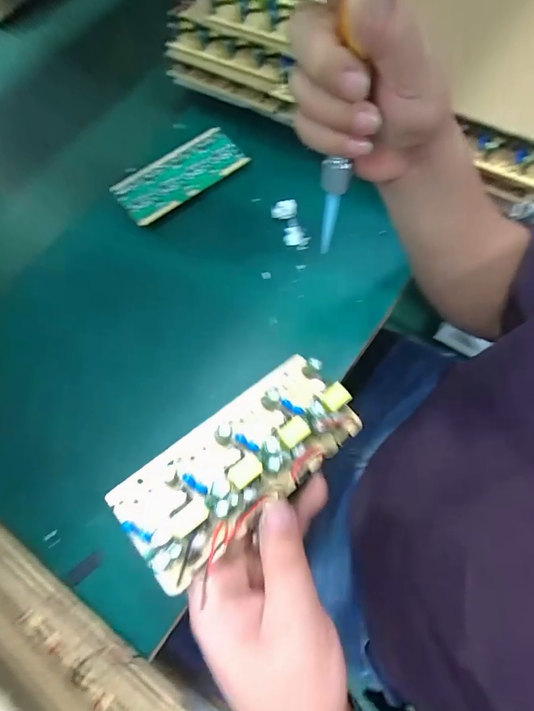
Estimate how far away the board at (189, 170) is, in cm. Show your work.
Endpoints: (124, 210), (233, 142)
True span ~ 14.2 cm
Span in pixels = sqrt((233 - 124)**2 + (210 - 142)**2) = 128 px
Focal length ~ 390 px
Depth = focal length * true span / span in pixels = 390 * 14.2 / 128 = 43.3 cm
